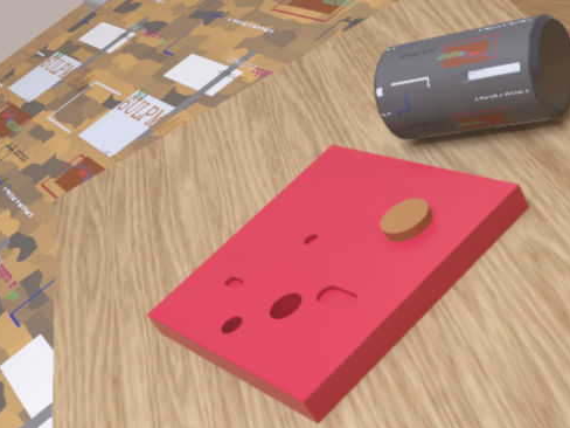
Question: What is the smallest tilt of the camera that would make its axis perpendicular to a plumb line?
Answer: 29 deg.

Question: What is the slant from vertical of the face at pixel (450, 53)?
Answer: 68 deg.

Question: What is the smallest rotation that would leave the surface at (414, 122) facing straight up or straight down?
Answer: 82 deg.

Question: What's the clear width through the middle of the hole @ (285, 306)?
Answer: 2 cm.

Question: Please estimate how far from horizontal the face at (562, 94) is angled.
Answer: 90 deg.

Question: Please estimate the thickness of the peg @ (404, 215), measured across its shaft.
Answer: 3 cm.

